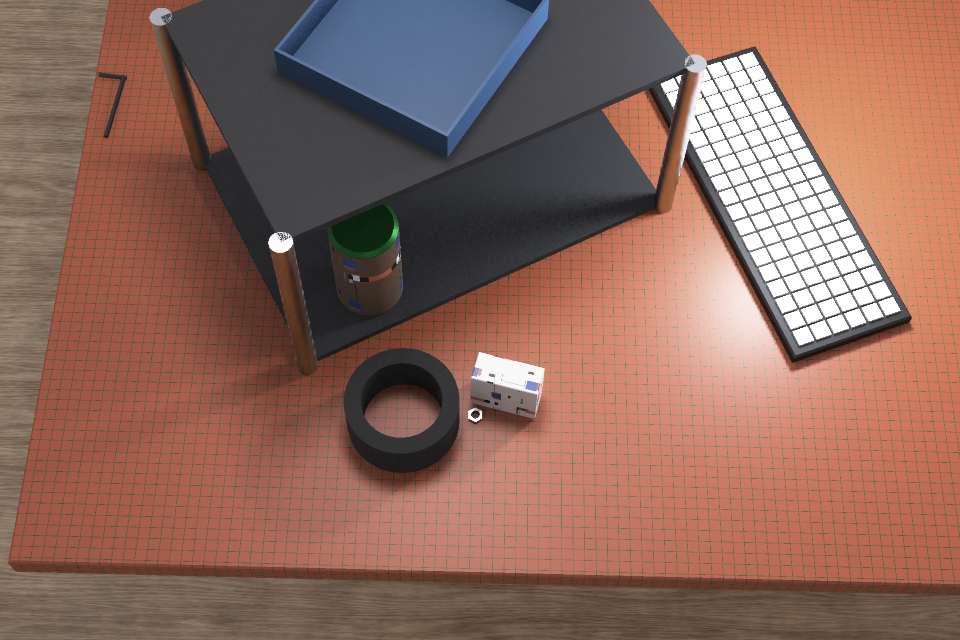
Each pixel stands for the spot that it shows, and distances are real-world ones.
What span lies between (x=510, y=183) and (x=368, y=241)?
23.2cm

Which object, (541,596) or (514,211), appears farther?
(541,596)

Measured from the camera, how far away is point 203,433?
1373 millimetres

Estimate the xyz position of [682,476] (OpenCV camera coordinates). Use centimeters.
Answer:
(19.1, 14.8, 135.9)

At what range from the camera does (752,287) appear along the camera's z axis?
1.451 metres

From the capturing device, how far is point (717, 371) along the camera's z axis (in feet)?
4.625

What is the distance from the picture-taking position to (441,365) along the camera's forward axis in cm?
135.6

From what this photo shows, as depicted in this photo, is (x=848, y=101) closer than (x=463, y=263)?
No

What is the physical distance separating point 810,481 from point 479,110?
18.46 inches

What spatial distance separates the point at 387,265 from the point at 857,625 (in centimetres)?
102.0

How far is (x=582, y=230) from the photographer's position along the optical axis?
147.2 centimetres

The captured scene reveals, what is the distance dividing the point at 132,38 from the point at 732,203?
0.679m

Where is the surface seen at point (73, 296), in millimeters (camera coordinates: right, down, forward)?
(-406, -23, 1440)

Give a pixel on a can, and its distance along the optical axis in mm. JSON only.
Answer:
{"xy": [367, 261], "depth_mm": 1324}

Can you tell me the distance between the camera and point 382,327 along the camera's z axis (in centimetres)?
141.8

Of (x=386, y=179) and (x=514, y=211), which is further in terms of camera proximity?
(x=514, y=211)

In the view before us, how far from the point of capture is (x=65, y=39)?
2463 mm

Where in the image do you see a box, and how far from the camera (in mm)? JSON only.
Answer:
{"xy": [506, 385], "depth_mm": 1338}

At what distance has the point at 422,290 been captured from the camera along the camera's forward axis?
4.717 ft
